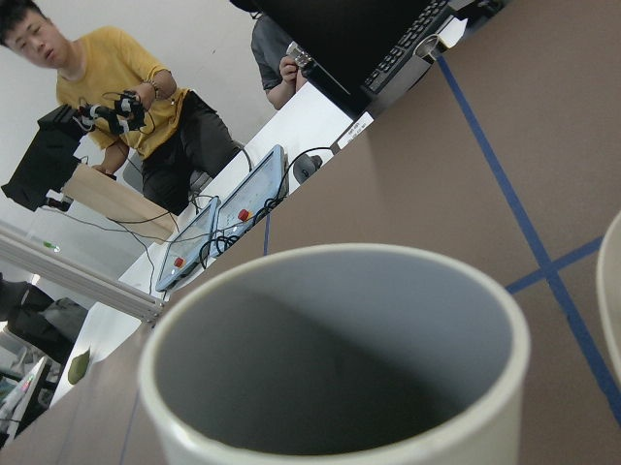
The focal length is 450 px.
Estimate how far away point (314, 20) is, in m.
0.674
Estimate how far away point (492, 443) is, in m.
0.081
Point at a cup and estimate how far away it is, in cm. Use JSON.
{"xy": [339, 259], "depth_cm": 14.1}
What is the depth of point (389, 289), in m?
0.140
